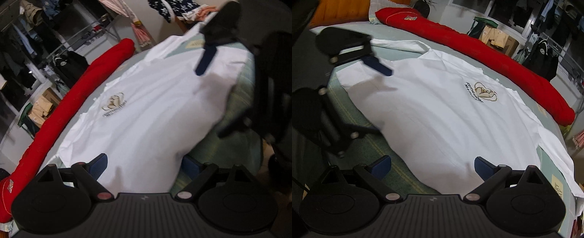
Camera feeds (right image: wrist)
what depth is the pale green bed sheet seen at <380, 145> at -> 6.4 inches
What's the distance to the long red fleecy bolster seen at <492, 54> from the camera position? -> 26.4 inches
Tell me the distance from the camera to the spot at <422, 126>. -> 7.9 inches
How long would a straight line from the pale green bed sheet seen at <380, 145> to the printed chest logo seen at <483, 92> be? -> 11.8 inches
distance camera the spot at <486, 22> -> 52.9 inches
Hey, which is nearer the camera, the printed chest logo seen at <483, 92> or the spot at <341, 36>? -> the spot at <341, 36>
